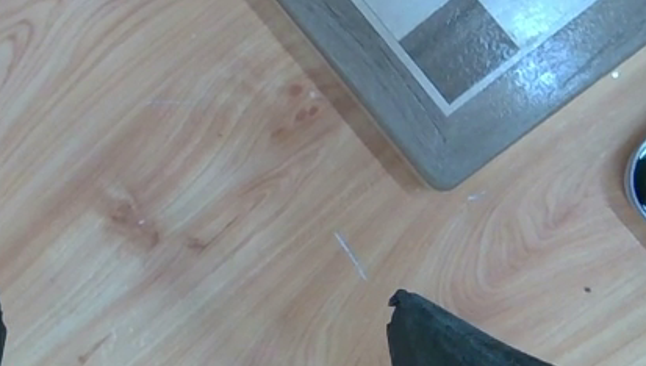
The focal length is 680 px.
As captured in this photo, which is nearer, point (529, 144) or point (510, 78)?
point (510, 78)

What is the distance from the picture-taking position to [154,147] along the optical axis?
0.291m

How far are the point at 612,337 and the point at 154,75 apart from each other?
215 mm

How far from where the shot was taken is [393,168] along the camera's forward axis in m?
0.288

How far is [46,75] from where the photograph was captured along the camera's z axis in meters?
0.292

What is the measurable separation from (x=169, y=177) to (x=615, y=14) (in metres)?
0.179

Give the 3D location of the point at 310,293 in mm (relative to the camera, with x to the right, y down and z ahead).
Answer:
(-6, 47, 289)

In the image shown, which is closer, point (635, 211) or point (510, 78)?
point (510, 78)

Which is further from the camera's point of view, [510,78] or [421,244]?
[421,244]

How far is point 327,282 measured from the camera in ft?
0.949

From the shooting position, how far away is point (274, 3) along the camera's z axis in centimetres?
28.9

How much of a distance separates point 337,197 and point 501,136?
6.8 centimetres

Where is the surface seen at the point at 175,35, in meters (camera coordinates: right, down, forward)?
(-0.064, -0.064, 0.291)

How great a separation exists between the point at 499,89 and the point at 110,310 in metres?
0.184

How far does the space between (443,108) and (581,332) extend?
0.351 feet

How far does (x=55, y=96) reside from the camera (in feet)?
0.958

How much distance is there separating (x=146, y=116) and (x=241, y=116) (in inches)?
1.67

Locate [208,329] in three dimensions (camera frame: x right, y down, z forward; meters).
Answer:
(-0.050, 0.064, 0.290)

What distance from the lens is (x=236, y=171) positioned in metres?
0.290

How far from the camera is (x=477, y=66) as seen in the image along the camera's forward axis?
0.861ft

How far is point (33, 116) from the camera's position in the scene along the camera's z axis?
0.292 metres
